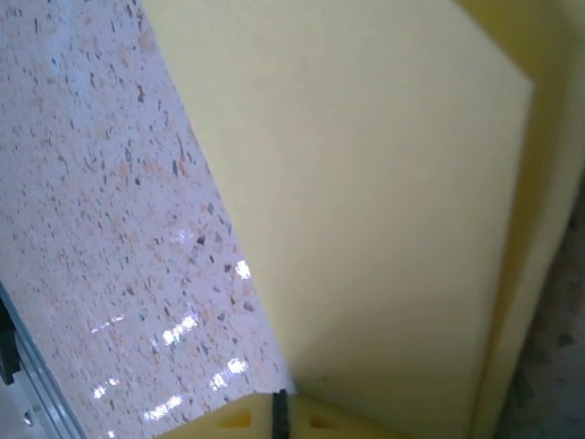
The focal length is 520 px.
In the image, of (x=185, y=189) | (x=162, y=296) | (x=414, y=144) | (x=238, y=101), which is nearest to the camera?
(x=414, y=144)

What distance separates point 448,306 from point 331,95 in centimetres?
2.9

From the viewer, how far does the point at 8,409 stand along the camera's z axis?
0.44m

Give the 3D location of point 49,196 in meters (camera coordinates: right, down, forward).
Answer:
(-0.084, -0.008, 0.176)

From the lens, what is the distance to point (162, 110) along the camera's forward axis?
0.10m

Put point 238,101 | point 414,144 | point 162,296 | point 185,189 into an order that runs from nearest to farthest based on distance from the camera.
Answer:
point 414,144
point 238,101
point 185,189
point 162,296

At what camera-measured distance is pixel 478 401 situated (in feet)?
0.20

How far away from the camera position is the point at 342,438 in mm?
72

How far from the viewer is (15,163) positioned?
0.20 metres

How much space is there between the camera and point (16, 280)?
10.36 inches

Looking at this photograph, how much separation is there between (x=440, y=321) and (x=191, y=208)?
2.26 inches

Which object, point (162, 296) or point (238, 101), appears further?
point (162, 296)

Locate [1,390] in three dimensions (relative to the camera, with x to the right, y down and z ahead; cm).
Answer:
(-26.7, 15.7, 46.1)

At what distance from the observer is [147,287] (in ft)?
0.43

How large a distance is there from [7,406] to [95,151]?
1.381 feet

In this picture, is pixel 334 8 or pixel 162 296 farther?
pixel 162 296

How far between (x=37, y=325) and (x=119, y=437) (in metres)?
0.09

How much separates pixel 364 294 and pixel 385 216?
1.3 cm

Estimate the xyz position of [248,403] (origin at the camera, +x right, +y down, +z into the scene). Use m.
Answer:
(-0.007, 0.030, 0.084)

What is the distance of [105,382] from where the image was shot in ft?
0.62

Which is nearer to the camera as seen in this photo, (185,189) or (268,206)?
(268,206)

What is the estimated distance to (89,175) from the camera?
0.462 feet

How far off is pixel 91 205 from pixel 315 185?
0.10 metres
